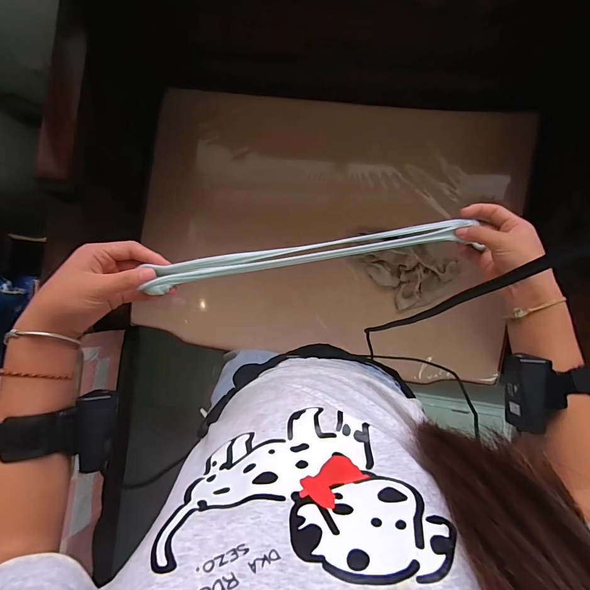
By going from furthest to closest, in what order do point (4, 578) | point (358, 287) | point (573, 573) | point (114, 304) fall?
point (358, 287) → point (114, 304) → point (4, 578) → point (573, 573)

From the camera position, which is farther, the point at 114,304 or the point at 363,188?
the point at 363,188

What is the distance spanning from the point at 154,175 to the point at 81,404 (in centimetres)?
74.7

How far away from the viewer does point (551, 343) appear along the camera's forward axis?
35.2cm

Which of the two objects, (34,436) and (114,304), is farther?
(114,304)

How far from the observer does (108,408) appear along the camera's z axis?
0.345 metres

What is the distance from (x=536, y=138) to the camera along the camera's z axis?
695 millimetres

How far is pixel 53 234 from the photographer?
2.331ft

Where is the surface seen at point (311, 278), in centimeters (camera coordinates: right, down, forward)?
(3.7, -3.9, 82.2)

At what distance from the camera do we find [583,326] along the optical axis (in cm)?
59.3

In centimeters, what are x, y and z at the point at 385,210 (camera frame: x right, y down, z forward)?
(21.3, -19.8, 83.2)

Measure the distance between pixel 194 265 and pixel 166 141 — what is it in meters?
0.680

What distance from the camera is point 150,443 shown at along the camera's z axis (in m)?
1.148

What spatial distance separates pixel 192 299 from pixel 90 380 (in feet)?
1.126

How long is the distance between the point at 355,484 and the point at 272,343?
0.638m

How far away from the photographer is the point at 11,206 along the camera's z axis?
1322 millimetres

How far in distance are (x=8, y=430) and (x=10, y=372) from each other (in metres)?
0.048

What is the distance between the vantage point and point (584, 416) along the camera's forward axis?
12.75 inches

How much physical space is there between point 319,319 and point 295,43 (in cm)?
57.3

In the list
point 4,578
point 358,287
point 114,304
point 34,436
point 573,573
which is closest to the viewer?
point 573,573

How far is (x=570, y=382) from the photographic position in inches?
13.11

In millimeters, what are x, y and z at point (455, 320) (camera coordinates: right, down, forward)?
(361, 57, 801)

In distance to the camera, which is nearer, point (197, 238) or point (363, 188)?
point (363, 188)
